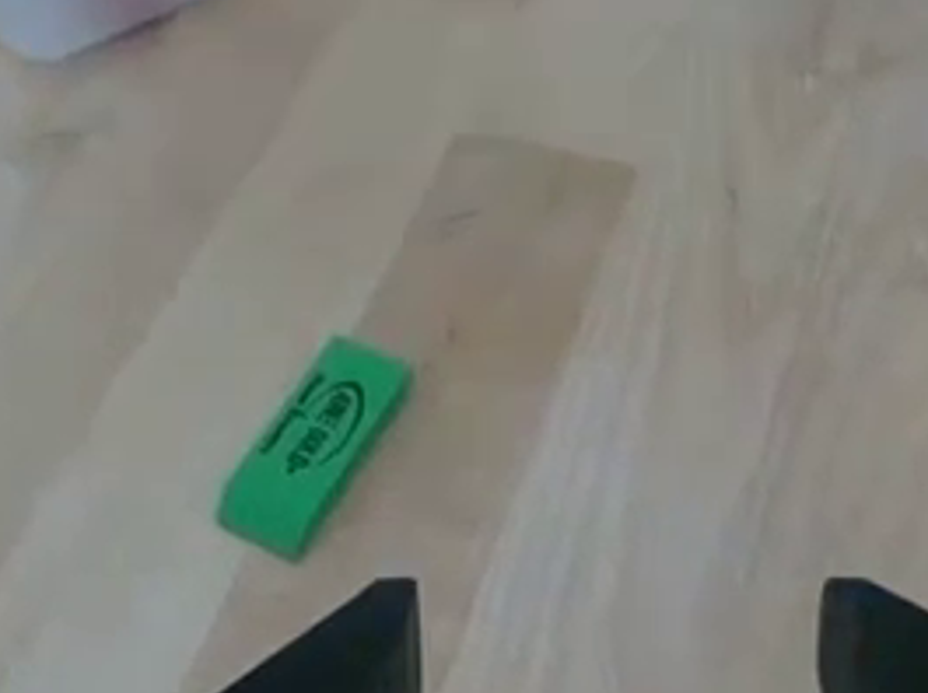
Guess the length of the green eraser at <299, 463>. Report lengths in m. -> I'd guess 0.049 m.
